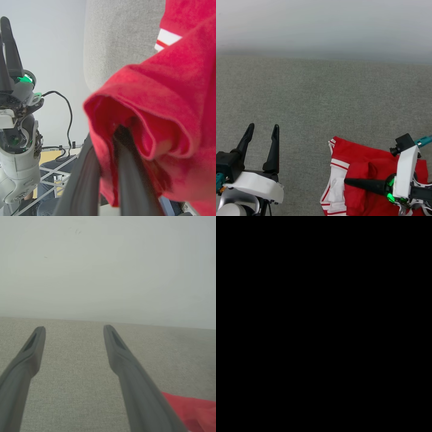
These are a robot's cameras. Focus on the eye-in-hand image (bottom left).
The distance between the lens and the spot at pixel [211, 340] is 0.512 m.
The range from the camera to the garment seen at [214, 414] is 0.258 m.
The spot at pixel [132, 229] lies at a distance from the garment seen at [214, 414] of about 0.551 m.
